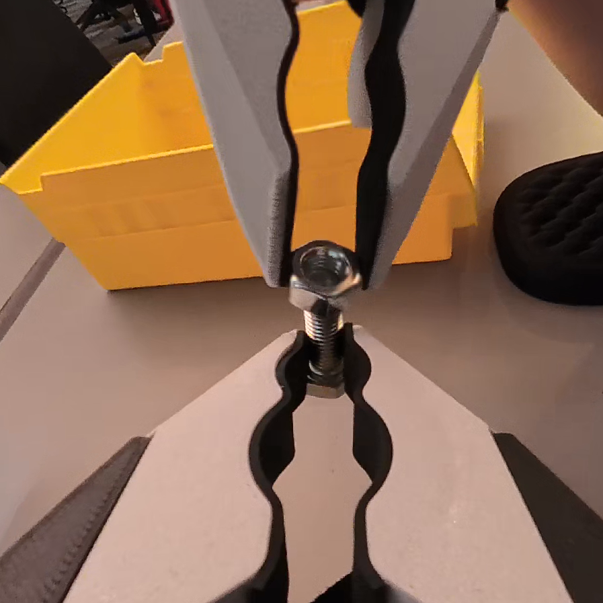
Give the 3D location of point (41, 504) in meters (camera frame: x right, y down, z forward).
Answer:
(-0.141, 0.113, 0.289)

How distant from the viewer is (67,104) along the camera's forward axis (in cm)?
104.4

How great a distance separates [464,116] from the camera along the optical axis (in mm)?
376

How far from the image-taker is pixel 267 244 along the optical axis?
12.2cm

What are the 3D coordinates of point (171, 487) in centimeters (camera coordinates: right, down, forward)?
(-2.0, 3.0, 8.3)

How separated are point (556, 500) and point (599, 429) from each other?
181 mm

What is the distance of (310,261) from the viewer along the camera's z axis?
13.0 centimetres

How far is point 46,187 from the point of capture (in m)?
0.363

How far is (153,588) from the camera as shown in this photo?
66mm

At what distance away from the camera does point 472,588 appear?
2.49 inches

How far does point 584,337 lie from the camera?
0.885 ft

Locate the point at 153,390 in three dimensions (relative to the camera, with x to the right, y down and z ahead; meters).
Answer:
(-0.090, 0.058, 0.333)

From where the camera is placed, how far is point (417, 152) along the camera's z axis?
121mm
